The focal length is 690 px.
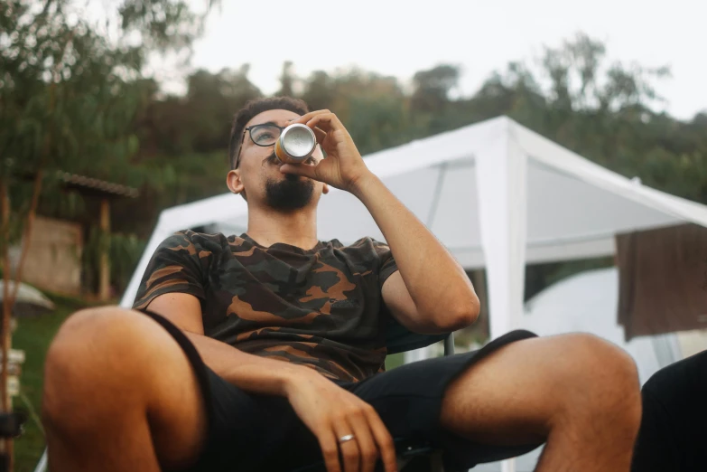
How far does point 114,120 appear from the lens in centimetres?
408

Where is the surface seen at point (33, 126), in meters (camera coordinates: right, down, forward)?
(-1.74, -0.60, 3.77)

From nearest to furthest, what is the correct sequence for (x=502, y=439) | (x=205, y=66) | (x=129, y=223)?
(x=502, y=439)
(x=129, y=223)
(x=205, y=66)

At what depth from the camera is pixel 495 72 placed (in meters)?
19.4

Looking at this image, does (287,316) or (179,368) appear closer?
(179,368)

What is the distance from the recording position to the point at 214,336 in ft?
4.33

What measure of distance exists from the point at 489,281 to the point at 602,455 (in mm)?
2042

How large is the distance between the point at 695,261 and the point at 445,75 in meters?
18.6

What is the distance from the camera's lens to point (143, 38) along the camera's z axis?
13.1 feet

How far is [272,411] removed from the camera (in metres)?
1.03

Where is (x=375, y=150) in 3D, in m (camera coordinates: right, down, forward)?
(0.50, -1.97, 16.02)

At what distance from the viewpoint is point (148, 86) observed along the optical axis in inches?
171

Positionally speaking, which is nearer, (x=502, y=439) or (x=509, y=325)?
(x=502, y=439)

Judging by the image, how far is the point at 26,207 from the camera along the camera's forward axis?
4105 millimetres

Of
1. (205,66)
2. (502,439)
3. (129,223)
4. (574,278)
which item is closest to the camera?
(502,439)

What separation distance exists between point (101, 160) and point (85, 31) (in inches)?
35.8

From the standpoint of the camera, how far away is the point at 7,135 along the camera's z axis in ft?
12.4

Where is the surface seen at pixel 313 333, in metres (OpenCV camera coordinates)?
(-0.08, 0.18, 1.32)

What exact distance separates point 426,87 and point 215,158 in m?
9.19

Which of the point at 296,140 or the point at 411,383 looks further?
the point at 296,140

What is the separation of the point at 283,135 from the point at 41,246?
1050 centimetres

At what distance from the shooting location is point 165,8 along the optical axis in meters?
3.94

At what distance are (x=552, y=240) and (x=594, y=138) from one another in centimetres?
1158
